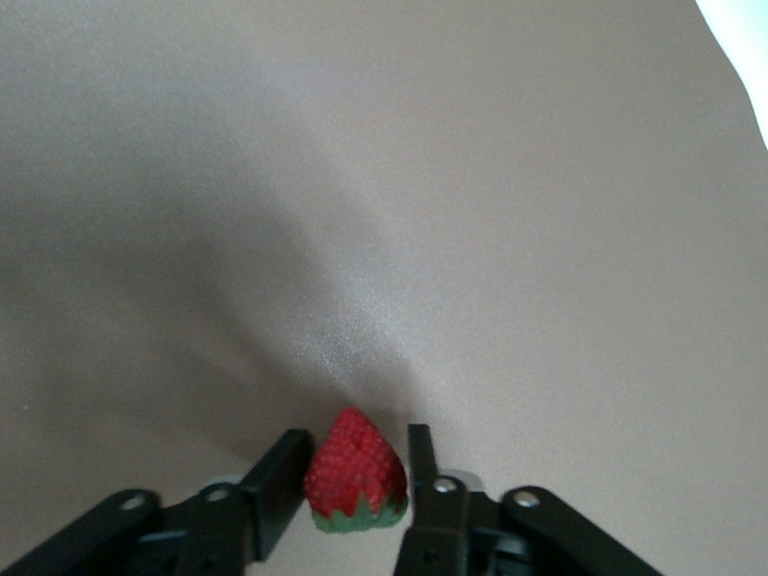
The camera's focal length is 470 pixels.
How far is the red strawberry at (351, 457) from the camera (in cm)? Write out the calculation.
Real size ≈ 3.5 cm
Endpoints: (347, 408), (359, 530)
Apparent size = √((359 - 347)² + (530 - 408)²) = 123 px
Distance = focal length × real size / apparent size = 470 × 3.5 / 123 = 13.4 cm
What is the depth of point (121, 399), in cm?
13.6
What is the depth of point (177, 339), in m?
0.139
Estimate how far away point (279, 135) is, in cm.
14.5
